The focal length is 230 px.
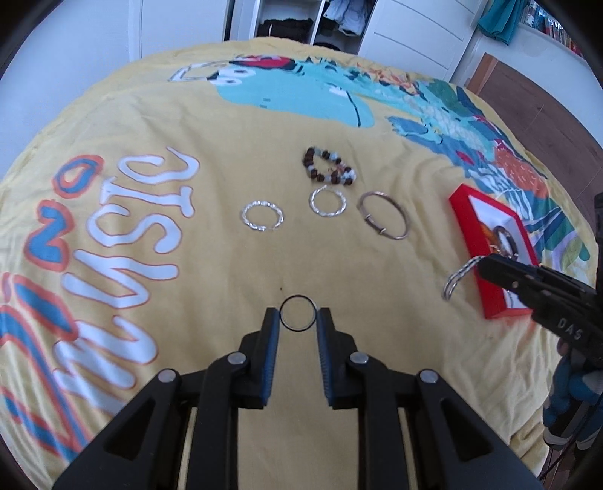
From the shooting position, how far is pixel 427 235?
0.844 feet

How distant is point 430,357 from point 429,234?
153 mm

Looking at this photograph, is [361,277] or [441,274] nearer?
[361,277]

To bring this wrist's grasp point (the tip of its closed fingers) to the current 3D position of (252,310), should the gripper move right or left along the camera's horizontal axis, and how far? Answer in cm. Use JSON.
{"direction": "left", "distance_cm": 3.4}

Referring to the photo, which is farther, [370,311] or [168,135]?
[168,135]

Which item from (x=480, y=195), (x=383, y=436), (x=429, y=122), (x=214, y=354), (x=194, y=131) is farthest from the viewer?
(x=429, y=122)

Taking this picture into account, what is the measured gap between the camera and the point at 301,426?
12.8cm

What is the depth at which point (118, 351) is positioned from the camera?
11.9 cm

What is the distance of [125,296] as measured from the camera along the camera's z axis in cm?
14.1

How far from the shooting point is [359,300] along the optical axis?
19.4 cm

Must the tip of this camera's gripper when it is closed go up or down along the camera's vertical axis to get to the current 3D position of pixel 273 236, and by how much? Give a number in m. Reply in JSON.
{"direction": "up", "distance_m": 0.051}

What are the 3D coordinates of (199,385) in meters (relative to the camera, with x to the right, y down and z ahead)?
(-0.035, 0.046, 0.066)

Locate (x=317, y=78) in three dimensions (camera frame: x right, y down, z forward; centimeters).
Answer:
(4.8, -44.6, 46.4)

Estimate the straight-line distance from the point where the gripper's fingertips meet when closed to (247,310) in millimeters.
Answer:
53

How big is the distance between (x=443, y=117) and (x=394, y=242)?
66.7 centimetres

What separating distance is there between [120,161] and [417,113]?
2.219ft

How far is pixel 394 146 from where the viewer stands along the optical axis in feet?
1.126

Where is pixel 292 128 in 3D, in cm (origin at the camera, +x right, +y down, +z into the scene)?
(-0.8, -18.2, 30.1)

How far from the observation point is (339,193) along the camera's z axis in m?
0.256

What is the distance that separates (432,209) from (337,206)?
0.499 feet

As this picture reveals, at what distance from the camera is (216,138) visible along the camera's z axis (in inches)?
10.28

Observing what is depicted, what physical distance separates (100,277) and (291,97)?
42.0cm

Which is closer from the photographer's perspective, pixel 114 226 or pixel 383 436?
pixel 383 436

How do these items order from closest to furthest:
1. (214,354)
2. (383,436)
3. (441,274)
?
1. (383,436)
2. (214,354)
3. (441,274)

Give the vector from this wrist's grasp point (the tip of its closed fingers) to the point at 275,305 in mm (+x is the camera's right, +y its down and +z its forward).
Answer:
(-17, 4, 44)

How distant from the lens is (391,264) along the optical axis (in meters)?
0.224

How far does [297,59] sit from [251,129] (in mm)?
530
